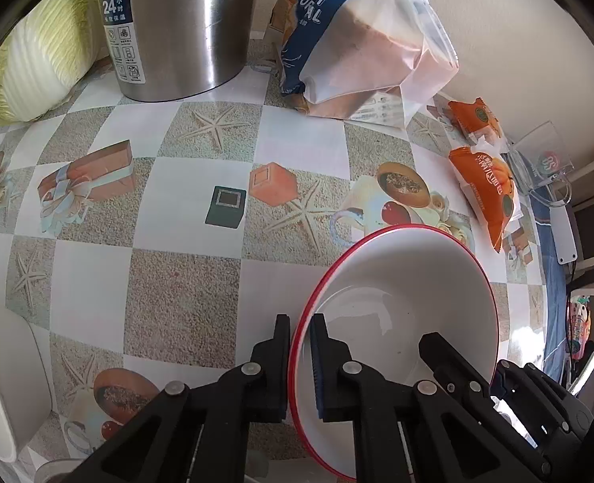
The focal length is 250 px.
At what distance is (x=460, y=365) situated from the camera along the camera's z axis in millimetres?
91

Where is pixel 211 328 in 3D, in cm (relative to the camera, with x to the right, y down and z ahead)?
(-4.6, 4.6, 11.9)

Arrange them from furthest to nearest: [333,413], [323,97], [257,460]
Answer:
[323,97] > [257,460] > [333,413]

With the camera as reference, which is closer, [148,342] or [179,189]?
[148,342]

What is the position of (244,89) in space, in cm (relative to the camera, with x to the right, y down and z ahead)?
(-4.3, -12.6, 17.2)

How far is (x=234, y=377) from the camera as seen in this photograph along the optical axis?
0.070 meters

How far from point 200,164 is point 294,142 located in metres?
0.066

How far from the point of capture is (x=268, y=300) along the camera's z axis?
0.428 feet

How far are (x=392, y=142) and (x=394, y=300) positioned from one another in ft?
0.444

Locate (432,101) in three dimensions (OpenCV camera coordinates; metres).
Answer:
(0.172, -0.183, 0.240)

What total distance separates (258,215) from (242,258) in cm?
2.7

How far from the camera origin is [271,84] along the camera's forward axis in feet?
0.594

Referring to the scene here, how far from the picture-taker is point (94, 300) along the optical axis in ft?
0.341

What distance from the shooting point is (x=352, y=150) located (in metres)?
0.175

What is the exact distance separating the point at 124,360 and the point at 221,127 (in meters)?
0.163

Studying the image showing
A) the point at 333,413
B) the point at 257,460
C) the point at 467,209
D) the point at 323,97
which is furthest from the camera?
the point at 467,209

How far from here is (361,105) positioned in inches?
6.20

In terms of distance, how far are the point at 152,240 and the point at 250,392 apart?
3.98 inches

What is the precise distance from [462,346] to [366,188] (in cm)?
12.3

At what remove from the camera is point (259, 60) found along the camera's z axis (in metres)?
0.189

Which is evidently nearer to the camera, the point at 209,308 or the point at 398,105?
the point at 209,308

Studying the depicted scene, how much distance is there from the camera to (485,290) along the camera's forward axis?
9.8cm

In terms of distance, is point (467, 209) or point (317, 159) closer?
point (317, 159)
